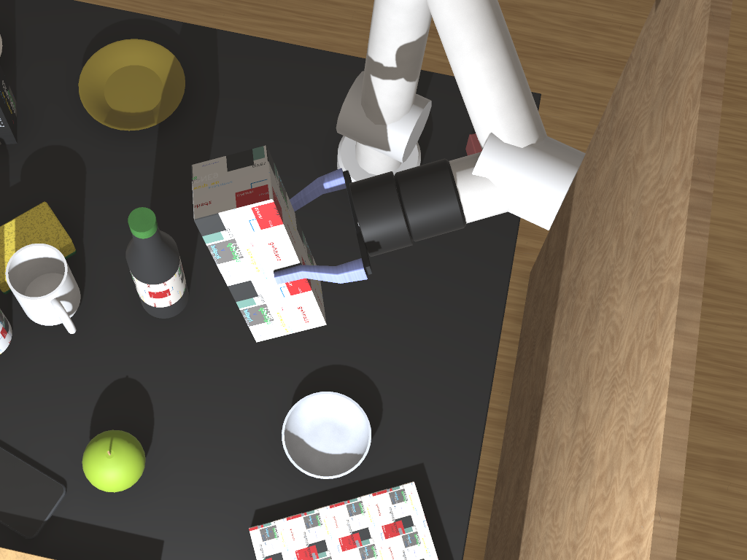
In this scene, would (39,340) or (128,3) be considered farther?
(128,3)

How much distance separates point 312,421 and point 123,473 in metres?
0.23

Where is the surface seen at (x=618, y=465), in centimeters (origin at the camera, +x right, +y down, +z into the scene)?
(22.6, 17.1, 111.0)

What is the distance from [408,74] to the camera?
135.8 centimetres

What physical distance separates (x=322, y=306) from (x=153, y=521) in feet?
1.19

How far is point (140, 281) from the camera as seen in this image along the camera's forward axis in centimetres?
140.3

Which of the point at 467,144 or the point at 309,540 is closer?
the point at 309,540

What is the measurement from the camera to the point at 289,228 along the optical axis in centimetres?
117.1

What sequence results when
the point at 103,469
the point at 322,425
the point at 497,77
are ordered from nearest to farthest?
1. the point at 497,77
2. the point at 103,469
3. the point at 322,425

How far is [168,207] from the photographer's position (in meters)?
1.57

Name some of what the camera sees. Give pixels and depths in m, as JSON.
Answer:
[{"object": "bowl", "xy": [326, 434], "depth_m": 1.463}, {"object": "mug", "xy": [40, 279], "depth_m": 1.518}]

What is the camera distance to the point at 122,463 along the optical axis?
4.520 feet

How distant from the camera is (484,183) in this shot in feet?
3.83

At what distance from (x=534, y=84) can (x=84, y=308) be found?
1197 millimetres

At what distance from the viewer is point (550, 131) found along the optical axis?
7.748 feet

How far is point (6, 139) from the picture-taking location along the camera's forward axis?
1.58m

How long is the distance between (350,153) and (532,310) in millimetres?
635

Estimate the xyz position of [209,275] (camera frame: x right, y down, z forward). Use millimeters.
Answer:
(-208, -6, 1536)
